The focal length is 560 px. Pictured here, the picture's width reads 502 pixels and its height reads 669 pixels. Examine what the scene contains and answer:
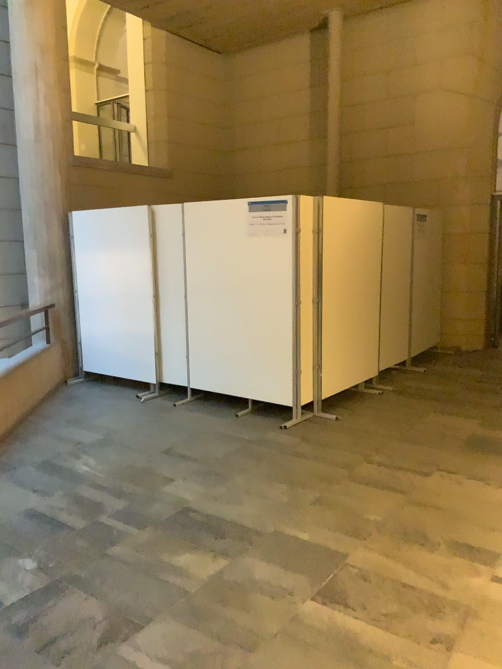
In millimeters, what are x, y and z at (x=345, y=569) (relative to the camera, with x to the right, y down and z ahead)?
(445, 1134, 2596)

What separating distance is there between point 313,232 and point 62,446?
8.65 feet

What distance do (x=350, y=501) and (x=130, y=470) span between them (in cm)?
151

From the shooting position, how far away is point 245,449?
4191 millimetres

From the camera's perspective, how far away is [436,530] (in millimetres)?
2943

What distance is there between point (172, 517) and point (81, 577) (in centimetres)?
67

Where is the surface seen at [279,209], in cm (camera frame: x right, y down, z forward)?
(25, -99, 466)

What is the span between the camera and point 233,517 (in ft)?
10.3

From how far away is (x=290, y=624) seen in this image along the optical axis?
2227 millimetres

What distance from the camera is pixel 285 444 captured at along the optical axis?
4281 mm

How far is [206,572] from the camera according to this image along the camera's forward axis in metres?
2.60

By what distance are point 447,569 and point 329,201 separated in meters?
3.09

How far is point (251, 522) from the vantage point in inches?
121

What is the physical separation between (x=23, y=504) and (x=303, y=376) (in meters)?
2.43

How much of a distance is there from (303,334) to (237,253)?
932 millimetres

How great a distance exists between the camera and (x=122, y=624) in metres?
2.25

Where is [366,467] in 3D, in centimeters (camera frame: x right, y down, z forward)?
(79, 96, 378)

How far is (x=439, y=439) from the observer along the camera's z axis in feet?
14.0
